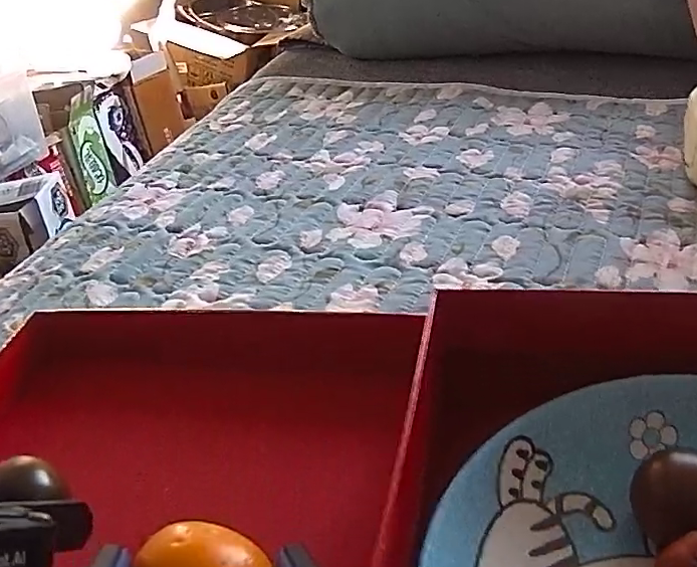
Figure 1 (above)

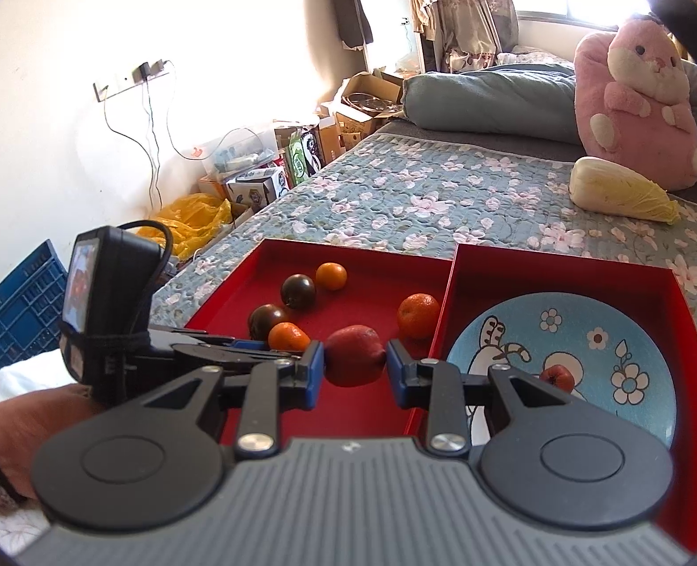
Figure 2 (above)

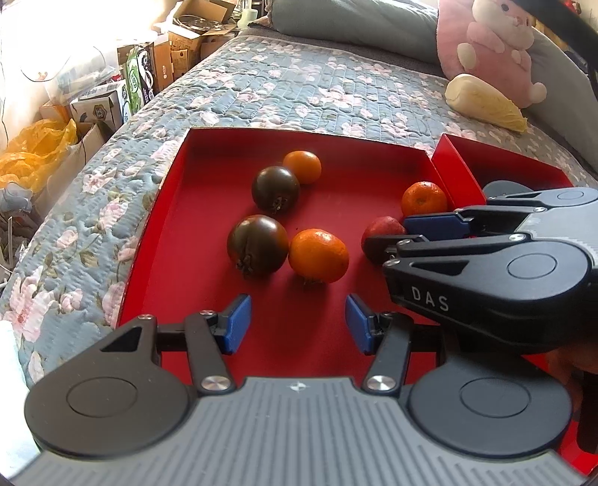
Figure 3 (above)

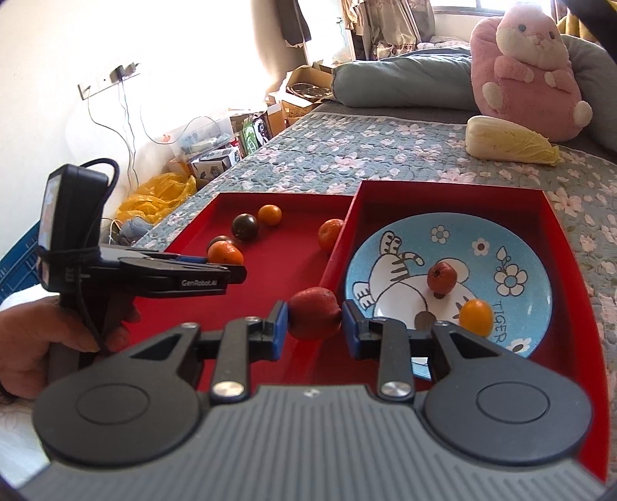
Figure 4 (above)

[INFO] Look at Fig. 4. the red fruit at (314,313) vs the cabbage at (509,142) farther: The cabbage
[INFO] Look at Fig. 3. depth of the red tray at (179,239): 19.0 centimeters
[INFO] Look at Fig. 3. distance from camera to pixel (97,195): 21.4 centimeters
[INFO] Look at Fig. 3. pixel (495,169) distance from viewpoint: 25.1 centimeters
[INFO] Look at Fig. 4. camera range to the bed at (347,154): 54.8 centimeters
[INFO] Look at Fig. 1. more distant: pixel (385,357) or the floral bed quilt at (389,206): The floral bed quilt at (389,206)
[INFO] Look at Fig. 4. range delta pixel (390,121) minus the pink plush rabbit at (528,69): 25.3 centimeters
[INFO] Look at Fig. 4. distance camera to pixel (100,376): 5.0 centimeters
